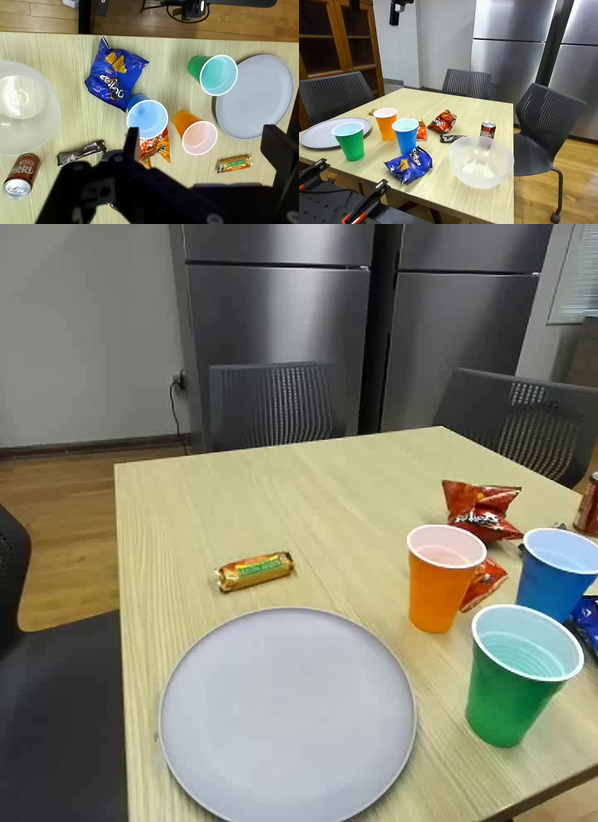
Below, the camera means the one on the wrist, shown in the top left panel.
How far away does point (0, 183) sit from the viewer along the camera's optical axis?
0.600m

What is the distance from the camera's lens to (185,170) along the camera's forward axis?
28.66 inches

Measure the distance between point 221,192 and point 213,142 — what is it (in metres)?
0.507

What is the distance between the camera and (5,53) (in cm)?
50.4

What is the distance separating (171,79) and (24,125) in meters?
0.374

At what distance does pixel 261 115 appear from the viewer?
0.706 meters

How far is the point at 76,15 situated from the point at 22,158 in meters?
0.899

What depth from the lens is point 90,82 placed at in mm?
531

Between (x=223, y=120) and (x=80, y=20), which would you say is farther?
(x=80, y=20)

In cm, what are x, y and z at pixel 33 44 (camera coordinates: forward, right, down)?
(50.9, -25.3, -14.8)

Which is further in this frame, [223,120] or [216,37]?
[216,37]

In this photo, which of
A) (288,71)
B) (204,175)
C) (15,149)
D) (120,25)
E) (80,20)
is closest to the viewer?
(15,149)

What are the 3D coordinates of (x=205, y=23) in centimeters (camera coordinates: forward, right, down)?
(134.7, 33.6, -52.5)

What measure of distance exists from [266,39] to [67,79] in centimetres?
138.1

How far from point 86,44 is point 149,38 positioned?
148mm

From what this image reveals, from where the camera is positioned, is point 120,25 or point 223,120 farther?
point 120,25

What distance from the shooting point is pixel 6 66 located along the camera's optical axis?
0.474 meters

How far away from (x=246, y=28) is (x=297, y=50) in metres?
0.854

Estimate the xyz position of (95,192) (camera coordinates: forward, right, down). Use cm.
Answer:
(11.4, -2.6, 4.0)

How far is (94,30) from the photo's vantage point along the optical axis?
1.256 m

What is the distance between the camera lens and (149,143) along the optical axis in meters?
0.621

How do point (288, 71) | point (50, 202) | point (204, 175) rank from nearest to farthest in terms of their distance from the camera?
point (50, 202), point (288, 71), point (204, 175)

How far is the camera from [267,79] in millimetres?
661
